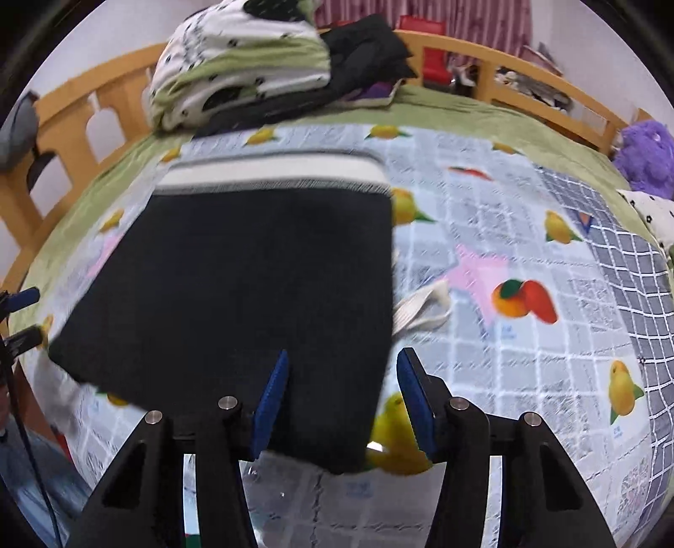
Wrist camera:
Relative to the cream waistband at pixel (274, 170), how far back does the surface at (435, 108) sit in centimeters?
35.7
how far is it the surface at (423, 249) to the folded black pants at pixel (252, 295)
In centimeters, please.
17.1
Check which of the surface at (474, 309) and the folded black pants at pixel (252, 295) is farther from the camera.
surface at (474, 309)
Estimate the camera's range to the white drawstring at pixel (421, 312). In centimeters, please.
20.5
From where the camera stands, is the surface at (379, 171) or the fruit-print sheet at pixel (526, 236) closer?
surface at (379, 171)
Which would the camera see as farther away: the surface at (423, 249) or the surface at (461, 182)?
surface at (461, 182)
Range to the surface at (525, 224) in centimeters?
27.2
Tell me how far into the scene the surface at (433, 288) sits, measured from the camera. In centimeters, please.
20.7
